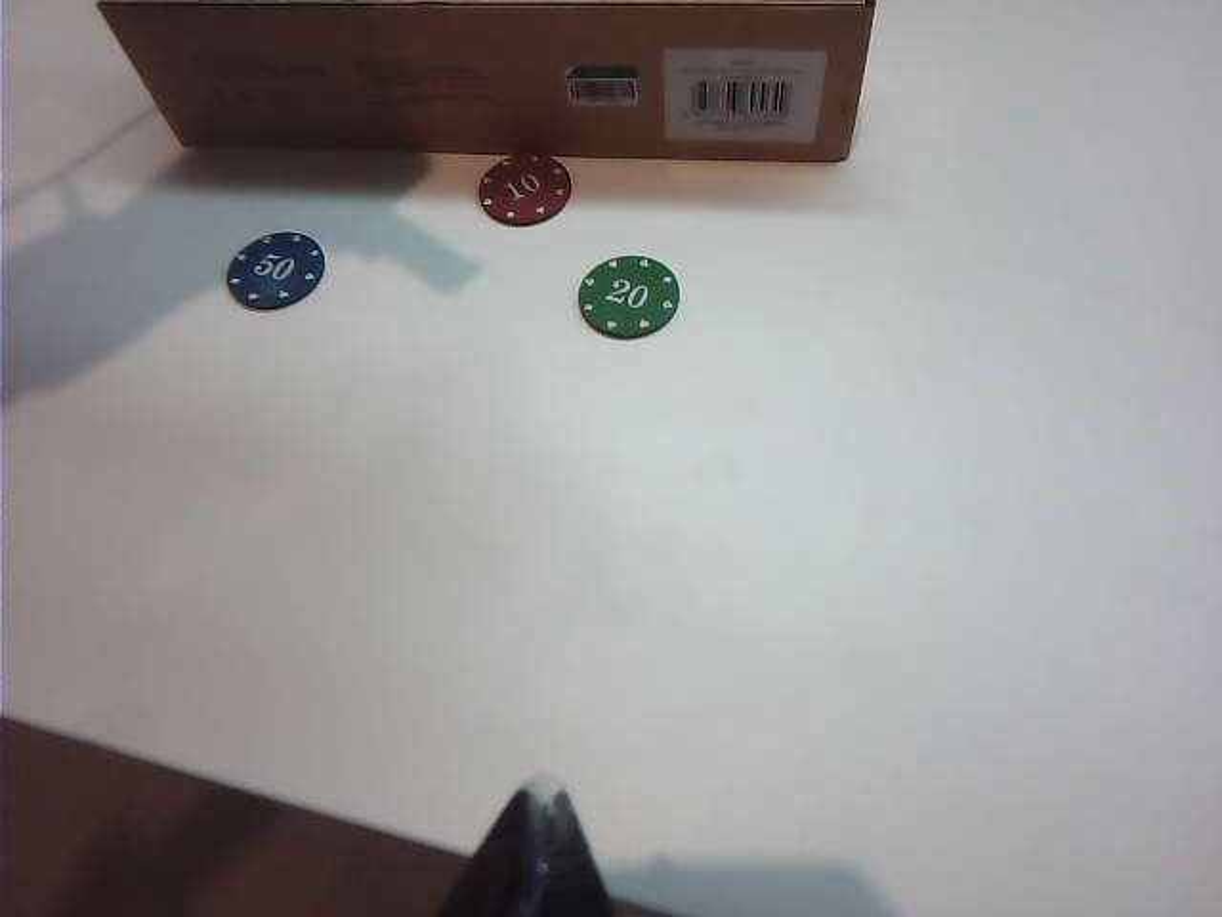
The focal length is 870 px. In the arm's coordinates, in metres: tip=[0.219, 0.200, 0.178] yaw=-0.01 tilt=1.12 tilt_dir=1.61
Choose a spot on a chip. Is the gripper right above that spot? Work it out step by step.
Chip: at (526, 188)
Going straight down, the gripper lands: below the picture
Gap right in the picture ~ -0.051 m
Gap up in the picture ~ 0.267 m
Picture right, in the arm's axes = (cos(yaw), sin(yaw)) = (cos(-0.01), sin(-0.01)) = (1.000, -0.010)
Picture up, in the arm's axes = (-sin(yaw), cos(yaw)) = (0.010, 1.000)
Move = gap right * picture right + gap up * picture up = -0.051 * (1.000, -0.010) + 0.267 * (0.010, 1.000) = (-0.048, 0.268) m
New position = tip + move = (0.219, 0.200) + (-0.048, 0.268) = (0.171, 0.468) m
Distance to move = sqrt((-0.048)**2 + 0.268**2) = 0.272 m
Lined up (within 0.02 m)? 0.272 >= 0.02, so no
